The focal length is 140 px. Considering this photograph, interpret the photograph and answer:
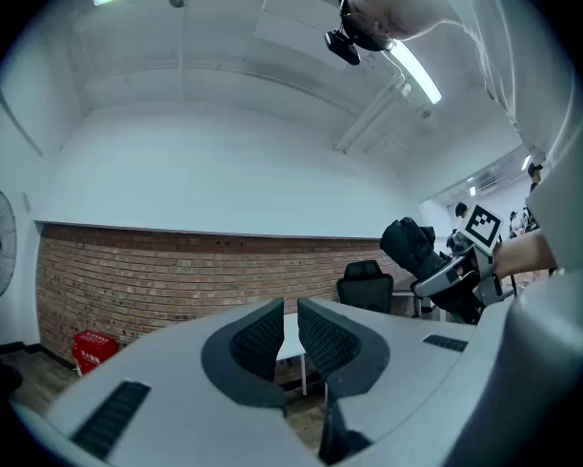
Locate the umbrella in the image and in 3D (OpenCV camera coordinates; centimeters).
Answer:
[413,251], at (22.9, 3.4, 22.3)

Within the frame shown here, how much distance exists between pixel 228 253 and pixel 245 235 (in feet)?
0.67

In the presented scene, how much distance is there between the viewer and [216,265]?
103.2cm

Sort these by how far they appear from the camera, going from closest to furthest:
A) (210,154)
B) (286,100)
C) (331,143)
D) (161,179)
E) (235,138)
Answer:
1. (161,179)
2. (210,154)
3. (235,138)
4. (286,100)
5. (331,143)

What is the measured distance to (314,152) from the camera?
1.69 metres

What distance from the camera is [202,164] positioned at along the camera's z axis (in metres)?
1.05

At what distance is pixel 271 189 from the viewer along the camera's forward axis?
127.1 cm

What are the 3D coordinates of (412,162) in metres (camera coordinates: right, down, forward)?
(2.673, -1.531, 2.419)

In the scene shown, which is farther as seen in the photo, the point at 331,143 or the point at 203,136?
the point at 331,143

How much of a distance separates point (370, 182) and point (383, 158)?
3.788 ft

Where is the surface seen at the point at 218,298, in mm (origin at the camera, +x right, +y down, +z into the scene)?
(-546, 498, 968)

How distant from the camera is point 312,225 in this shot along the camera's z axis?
4.418 feet

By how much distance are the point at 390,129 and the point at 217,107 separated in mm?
2696

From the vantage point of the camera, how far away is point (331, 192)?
5.203ft

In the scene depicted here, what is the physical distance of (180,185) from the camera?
3.060 feet

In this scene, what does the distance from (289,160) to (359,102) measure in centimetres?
146.8

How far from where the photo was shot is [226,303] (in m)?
0.98

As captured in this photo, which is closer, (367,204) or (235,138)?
(235,138)
